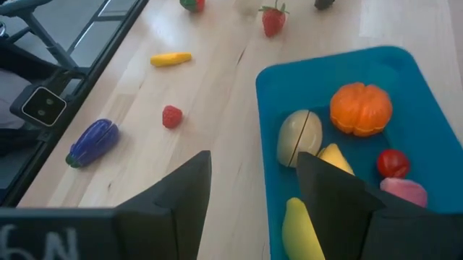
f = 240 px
Does the hand's line of travel pass the orange fruit at column 361, row 108 at a distance of 5 cm or less?
no
How far does the hand need to go straight ahead to be even with the orange fruit at column 361, row 108? Roughly is fine.
Roughly 10 cm ahead of the tips.
If I wanted my jaws lined up with the red tomato at column 392, row 162, how far would I slide sideways? Roughly is fine.
About 13 cm right.
How far in the gripper's pointing direction does the red tomato at column 392, row 162 lie beyond the fingertips? Roughly is fine.
8 cm in the pointing direction.
